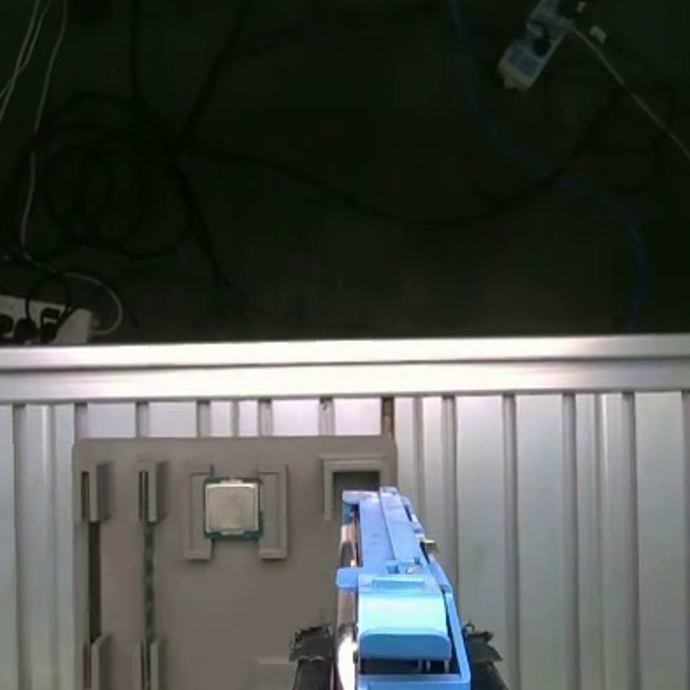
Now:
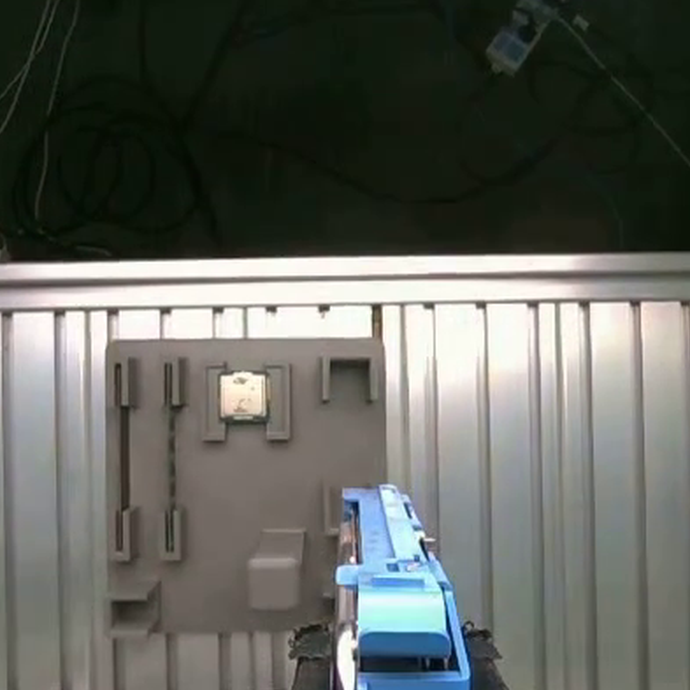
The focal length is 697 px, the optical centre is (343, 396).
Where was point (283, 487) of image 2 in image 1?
[279, 610]
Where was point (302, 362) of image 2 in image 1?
[301, 465]
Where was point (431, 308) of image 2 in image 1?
[450, 399]
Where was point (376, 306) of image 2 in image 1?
[387, 397]
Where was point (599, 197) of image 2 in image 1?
[618, 220]
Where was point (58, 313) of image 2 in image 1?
[18, 406]
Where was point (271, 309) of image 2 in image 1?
[265, 402]
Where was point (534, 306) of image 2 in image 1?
[570, 397]
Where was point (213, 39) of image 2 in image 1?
[208, 53]
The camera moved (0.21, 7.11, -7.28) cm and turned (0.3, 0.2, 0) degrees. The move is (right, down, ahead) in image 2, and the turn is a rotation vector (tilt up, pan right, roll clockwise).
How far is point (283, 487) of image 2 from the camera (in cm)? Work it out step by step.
Match in image 1: (279, 610)
Lens distortion: small
With the camera's turn undone = (279, 610) rotated by (-0.3, -0.2, 0) degrees = (276, 614)
Shift in y = 614 - 487 = 127 px
Pixels from centre = 614 - 396 = 218 px
Depth = (focal length × move down - pixels from centre × move ahead) / shift = (697 × 7.11 - 218 × (-7.28)) / 127 = (4955.67 - (-1587.04)) / 127 = 6542.71 / 127 = 51.5 cm
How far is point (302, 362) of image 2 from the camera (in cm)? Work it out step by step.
Match in image 1: (301, 465)
Lens distortion: small
With the camera's turn undone = (301, 465) rotated by (-0.3, -0.2, 0) degrees = (299, 469)
Shift in y = 469 - 362 = 107 px
Pixels from centre = 469 - 396 = 73 px
Depth = (focal length × move down - pixels from centre × move ahead) / shift = (697 × 7.11 - 73 × (-7.28)) / 107 = (4955.67 - (-531.44)) / 107 = 5487.11 / 107 = 51.3 cm
